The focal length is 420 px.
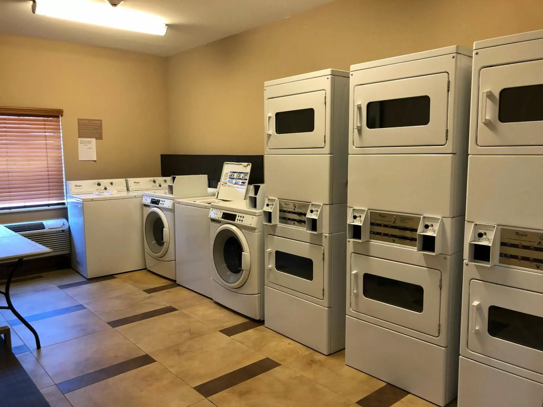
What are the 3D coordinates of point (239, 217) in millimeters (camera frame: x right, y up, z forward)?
(-262, -115, 3424)

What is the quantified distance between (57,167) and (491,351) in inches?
193

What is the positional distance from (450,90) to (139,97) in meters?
4.48

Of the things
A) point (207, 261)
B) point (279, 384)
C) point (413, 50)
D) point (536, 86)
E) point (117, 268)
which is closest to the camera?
point (536, 86)

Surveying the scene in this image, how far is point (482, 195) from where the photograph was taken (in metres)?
2.01

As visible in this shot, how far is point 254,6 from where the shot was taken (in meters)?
3.66

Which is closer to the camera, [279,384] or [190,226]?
[279,384]

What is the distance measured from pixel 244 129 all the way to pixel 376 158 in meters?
2.41

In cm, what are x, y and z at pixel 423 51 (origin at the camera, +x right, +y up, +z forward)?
(84, 84, 233)

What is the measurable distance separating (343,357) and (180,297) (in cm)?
180

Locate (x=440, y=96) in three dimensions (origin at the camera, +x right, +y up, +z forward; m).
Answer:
(0.85, 0.54, 2.12)

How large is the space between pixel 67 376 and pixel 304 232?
1.74 metres

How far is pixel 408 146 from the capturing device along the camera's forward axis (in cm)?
229

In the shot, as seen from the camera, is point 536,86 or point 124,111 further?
point 124,111

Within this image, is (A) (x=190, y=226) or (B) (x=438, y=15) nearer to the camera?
(B) (x=438, y=15)

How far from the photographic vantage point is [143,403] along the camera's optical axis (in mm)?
2338

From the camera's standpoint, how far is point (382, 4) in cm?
318

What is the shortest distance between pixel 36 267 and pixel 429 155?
4637 mm

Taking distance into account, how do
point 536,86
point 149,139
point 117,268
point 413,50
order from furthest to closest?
point 149,139 → point 117,268 → point 413,50 → point 536,86

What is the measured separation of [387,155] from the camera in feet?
7.82

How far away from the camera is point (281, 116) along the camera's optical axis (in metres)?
3.04

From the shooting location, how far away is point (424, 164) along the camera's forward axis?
7.28ft

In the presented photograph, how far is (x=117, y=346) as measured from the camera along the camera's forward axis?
301 cm
